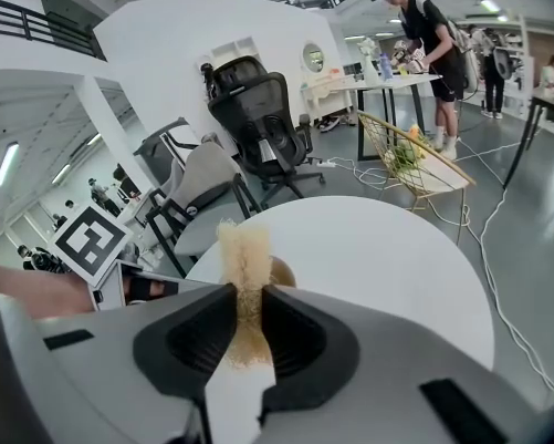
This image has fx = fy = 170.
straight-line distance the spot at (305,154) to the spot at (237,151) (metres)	2.15
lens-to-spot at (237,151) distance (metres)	2.88
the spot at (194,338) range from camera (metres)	0.07
